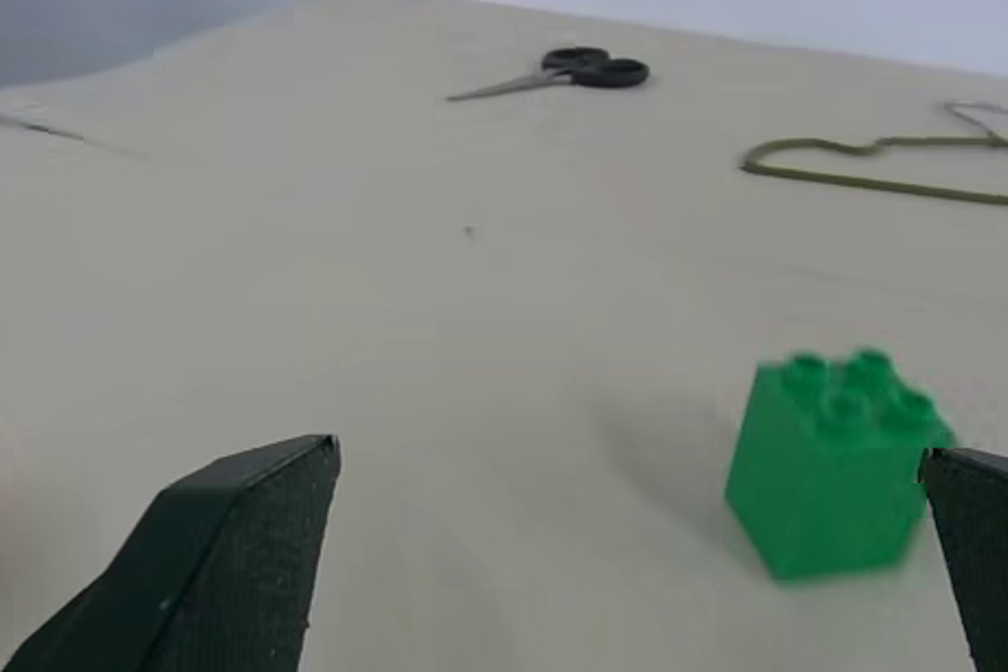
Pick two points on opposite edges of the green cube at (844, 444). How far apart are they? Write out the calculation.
Physical span ≈ 5.2 cm
Edge pixels: (806, 580), (872, 350)
Apparent span = √((872 − 806)² + (580 − 350)²) = 239 px
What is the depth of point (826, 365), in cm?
18.4
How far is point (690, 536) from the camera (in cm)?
19.2
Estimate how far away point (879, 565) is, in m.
0.186
